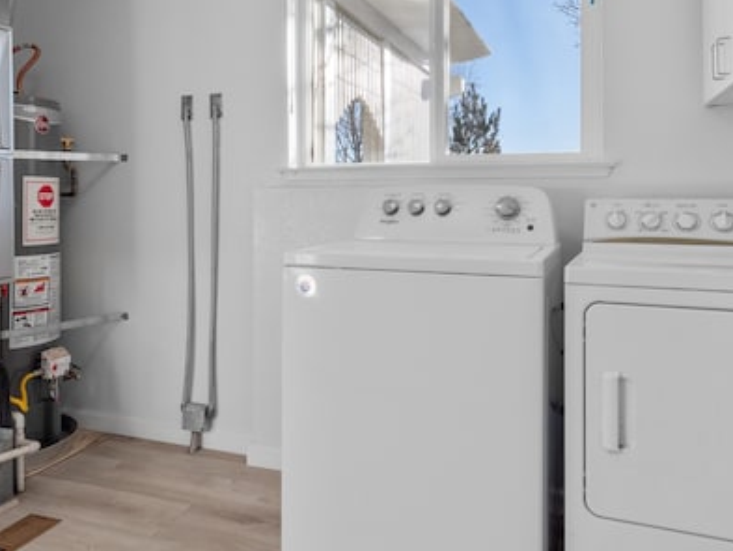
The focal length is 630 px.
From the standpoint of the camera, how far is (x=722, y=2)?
1640 mm

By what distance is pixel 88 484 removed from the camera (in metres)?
2.40

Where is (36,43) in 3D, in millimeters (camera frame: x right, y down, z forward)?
(-1584, -1109, 2905)

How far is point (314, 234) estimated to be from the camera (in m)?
2.44

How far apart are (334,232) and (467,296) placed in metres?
0.99

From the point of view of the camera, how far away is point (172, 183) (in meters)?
2.71

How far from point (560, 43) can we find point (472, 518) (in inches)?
64.2

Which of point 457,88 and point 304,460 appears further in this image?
point 457,88

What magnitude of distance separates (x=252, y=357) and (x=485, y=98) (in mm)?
1388

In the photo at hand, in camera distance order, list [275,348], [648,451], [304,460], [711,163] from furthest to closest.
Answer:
[275,348], [711,163], [304,460], [648,451]

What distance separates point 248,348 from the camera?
266 centimetres

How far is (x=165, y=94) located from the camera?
106 inches

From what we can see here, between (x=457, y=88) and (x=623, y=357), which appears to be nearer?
(x=623, y=357)

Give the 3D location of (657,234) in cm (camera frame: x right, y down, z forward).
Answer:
(81, -12, 177)

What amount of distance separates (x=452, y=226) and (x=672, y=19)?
99 centimetres

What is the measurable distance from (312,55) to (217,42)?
409 millimetres

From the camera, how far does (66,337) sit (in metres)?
2.94

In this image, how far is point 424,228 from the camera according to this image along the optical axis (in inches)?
81.9

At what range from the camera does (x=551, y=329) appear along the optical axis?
171cm

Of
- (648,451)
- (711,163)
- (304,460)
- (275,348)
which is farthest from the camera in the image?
(275,348)

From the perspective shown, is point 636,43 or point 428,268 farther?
point 636,43

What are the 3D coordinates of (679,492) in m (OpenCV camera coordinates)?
(0.67, 0.45, 1.42)

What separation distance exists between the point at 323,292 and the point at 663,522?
0.92 meters
